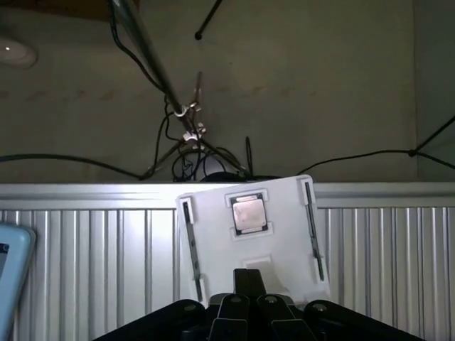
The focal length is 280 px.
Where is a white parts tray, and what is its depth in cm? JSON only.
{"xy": [283, 250], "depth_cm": 39.4}
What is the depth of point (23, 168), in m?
1.220
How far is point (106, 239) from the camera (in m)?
0.393
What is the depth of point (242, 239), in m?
0.384
